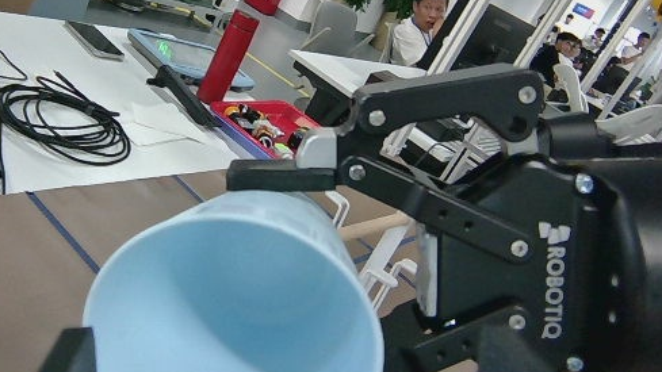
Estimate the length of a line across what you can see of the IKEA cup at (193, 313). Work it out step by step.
Physical size: about 9.5 cm
Edges: (84, 313), (374, 313)
Size in the image = 374 - 84 = 290 px
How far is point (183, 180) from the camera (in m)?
0.89
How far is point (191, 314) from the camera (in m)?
0.24
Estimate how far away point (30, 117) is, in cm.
98.2
